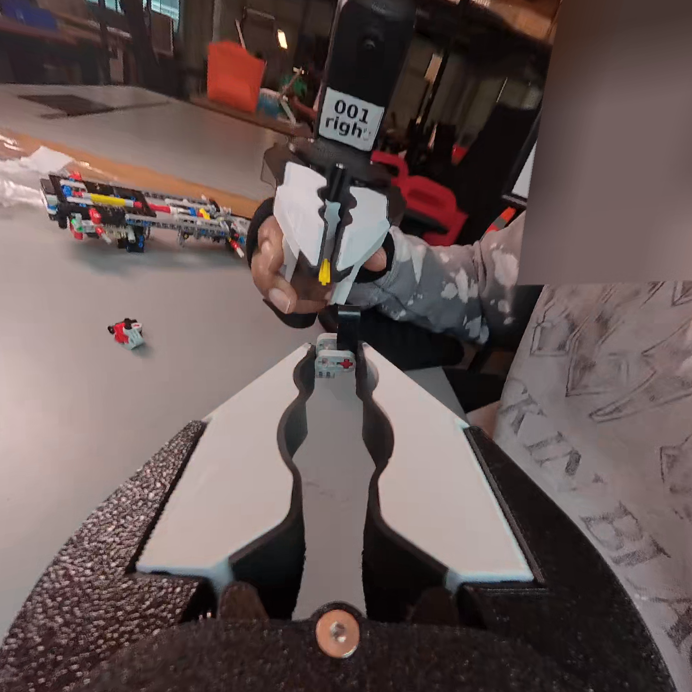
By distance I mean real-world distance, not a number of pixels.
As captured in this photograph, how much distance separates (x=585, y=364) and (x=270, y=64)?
18.584 ft

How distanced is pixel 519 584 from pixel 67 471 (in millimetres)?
236

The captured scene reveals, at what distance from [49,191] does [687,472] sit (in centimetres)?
53.6

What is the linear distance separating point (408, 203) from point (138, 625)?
1.10 metres

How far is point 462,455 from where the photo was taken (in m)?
0.09

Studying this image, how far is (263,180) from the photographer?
0.81 metres

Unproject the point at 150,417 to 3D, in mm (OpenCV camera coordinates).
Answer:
(-134, 51, 253)

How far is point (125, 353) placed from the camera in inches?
11.79

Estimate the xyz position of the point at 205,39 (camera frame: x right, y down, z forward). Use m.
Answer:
(-1.629, -3.455, 4.808)

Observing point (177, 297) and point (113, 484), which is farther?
point (177, 297)

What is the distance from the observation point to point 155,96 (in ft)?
4.68

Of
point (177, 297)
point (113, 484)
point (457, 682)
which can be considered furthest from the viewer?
point (177, 297)

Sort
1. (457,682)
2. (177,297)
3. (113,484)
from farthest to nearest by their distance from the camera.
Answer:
(177,297) > (113,484) > (457,682)

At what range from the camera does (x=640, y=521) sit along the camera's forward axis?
0.643ft

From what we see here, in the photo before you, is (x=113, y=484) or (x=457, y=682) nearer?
(x=457, y=682)

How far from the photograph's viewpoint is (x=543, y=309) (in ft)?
1.01

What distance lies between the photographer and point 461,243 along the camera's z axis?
3.721ft

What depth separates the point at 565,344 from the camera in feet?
0.91

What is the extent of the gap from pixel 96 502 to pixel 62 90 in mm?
1176

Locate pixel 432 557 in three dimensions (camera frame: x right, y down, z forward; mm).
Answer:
(15, 37, 62)

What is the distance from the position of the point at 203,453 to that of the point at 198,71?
14.291 feet

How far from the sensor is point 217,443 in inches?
3.41
